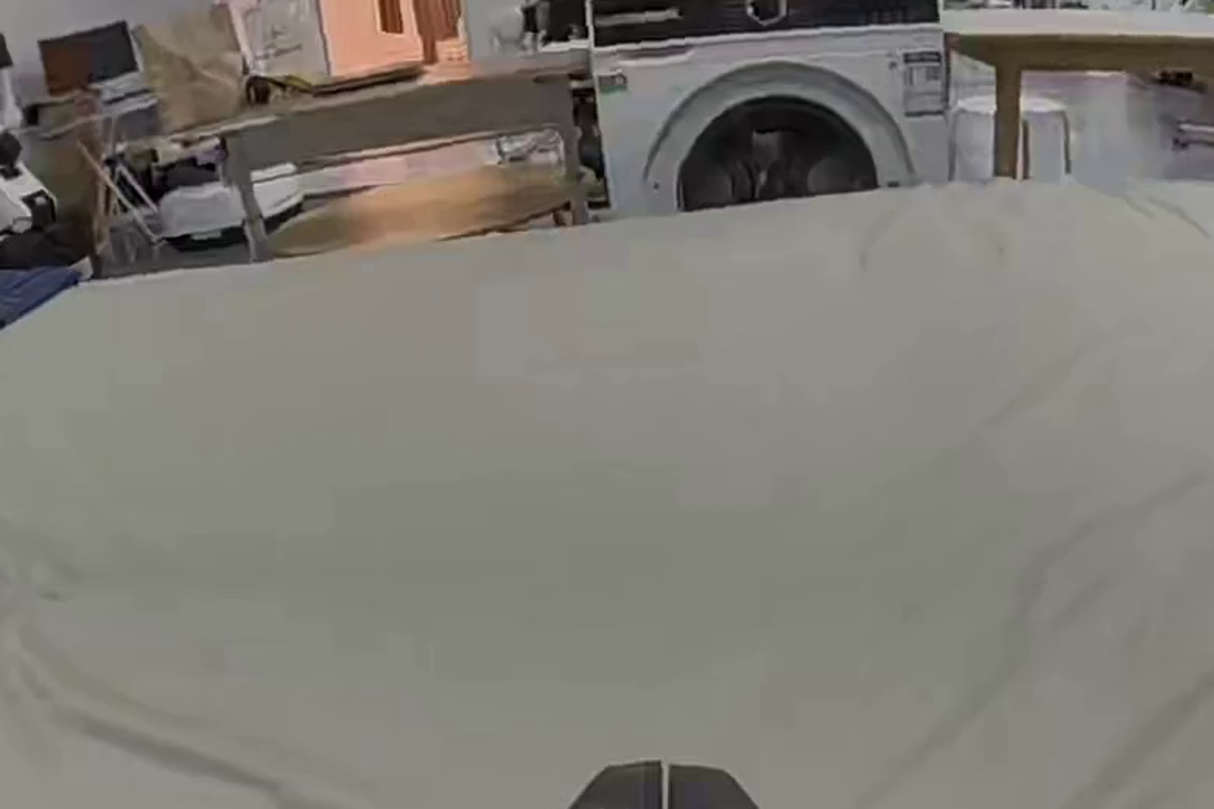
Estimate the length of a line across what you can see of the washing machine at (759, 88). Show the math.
Actual size ≈ 57.9 cm
Opposite edges: (597, 103), (945, 71)
Size in the image = √((945 - 597)² + (103 - 71)²) = 349 px
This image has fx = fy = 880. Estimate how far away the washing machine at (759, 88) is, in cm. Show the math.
Depth = focal length × actual size / size in the image = 880 × 57.9 / 349 = 146.0 cm
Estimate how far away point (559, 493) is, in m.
0.496
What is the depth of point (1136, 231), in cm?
81.9
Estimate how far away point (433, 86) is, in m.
1.492
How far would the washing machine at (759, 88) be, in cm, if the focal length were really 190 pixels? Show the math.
Depth = focal length × actual size / size in the image = 190 × 57.9 / 349 = 31.5 cm
